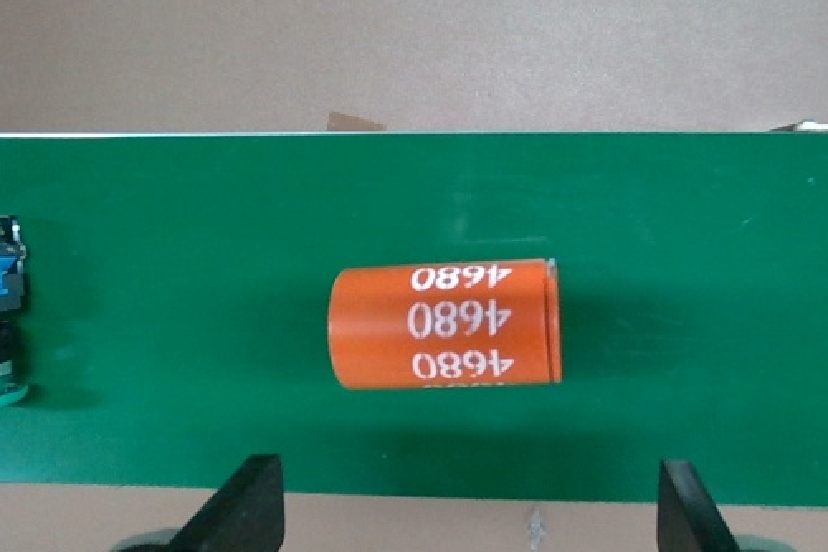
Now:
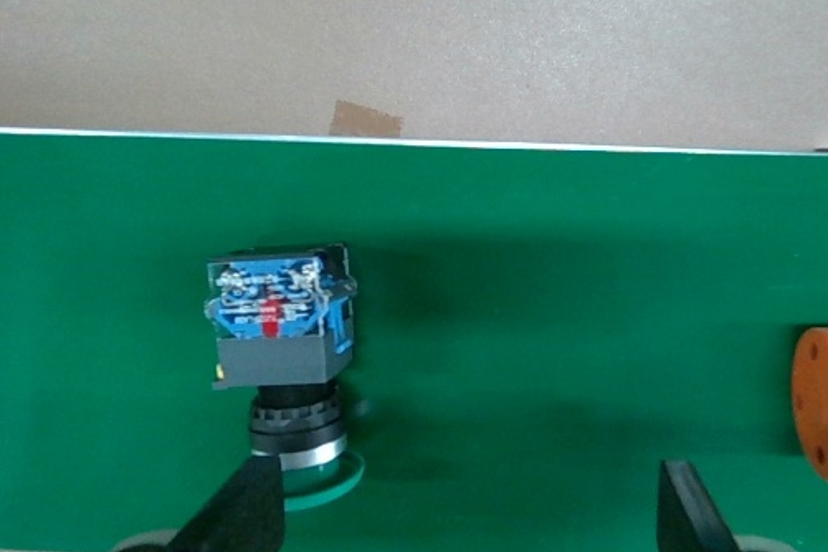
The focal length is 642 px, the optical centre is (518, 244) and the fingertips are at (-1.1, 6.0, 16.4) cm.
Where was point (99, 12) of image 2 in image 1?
[137, 46]
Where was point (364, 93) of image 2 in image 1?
[352, 105]
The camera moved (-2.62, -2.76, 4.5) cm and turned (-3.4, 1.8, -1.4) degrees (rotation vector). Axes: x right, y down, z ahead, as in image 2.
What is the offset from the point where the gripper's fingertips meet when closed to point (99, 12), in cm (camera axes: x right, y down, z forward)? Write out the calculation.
Match in image 1: (137, 46)
Lens distortion: small
With the camera's turn undone = (137, 46) rotated by (3.4, -1.8, 1.4) degrees = (106, -11)
Disparity in y = -11 - 12 = -23 px
Pixels from centre = -11 - 244 = -255 px
Depth = (focal length * move down - pixels from centre * move ahead) / disparity = (642 * (-2.76) - (-255) * 4.5) / (-23) = (-1771.92 - (-1147.5)) / (-23) = -624.42 / (-23) = 27.1 cm
Right of the camera: about -17.9 cm
Down from the camera: about -9.9 cm
Offset = (right, down, depth) - fingertips = (-17.9, -9.9, 27.1) - (-1.1, 6.0, 16.4) = (-16.8, -15.9, 10.7) cm
Between the fingers? no
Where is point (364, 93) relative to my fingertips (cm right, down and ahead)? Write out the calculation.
Match in image 1: (352, 105)
Lens distortion: small
With the camera's turn undone = (352, 105) rotated by (3.4, -1.8, 1.4) degrees = (332, 59)
Disparity in y = 59 - 93 = -34 px
Pixels from centre = 59 - 244 = -185 px
Depth = (focal length * move down - pixels from centre * move ahead) / disparity = (642 * (-2.76) - (-185) * 4.5) / (-34) = (-1771.92 - (-832.5)) / (-34) = -939.42 / (-34) = 27.6 cm
Right of the camera = (x - centre x) * depth / focal length = (364 - 518) * 27.6 / 642 = -6.6 cm
Down from the camera = (y - centre y) * depth / focal length = (93 - 244) * 27.6 / 642 = -6.5 cm
Offset = (right, down, depth) - fingertips = (-6.6, -6.5, 27.6) - (-1.1, 6.0, 16.4) = (-5.5, -12.5, 11.2) cm
Between the fingers? no
